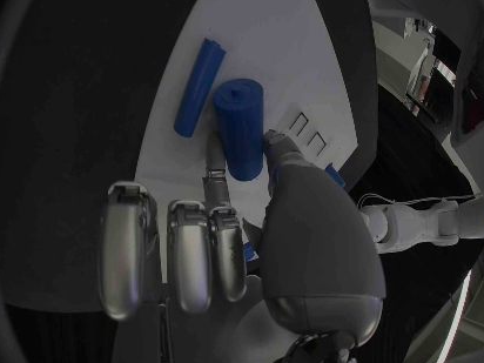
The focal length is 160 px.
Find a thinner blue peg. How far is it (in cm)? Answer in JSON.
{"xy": [197, 87], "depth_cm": 8.2}
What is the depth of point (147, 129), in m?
0.093
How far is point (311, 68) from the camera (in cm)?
13.1
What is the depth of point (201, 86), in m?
0.082
